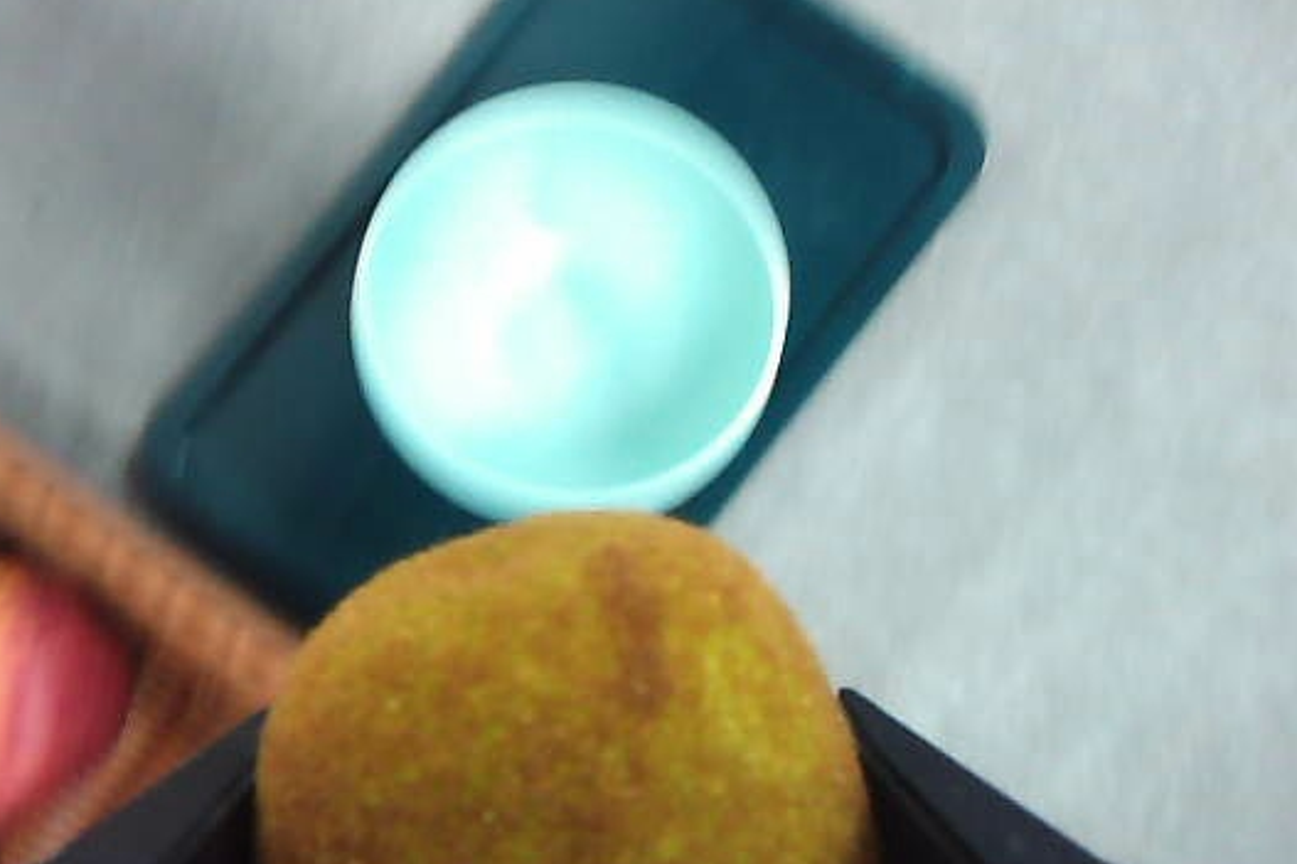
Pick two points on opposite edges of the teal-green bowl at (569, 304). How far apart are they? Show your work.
Actual size ~ 12.5 cm
Edges: (353, 300), (786, 300)
Apparent size = 786 - 353 = 433 px
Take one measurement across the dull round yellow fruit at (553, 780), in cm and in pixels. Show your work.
Actual size ~ 5.2 cm
Edges: (259, 780), (860, 780)
Apparent size = 860 - 259 = 601 px
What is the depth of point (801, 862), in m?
0.088
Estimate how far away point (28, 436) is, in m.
0.373
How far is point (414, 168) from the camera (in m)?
0.316
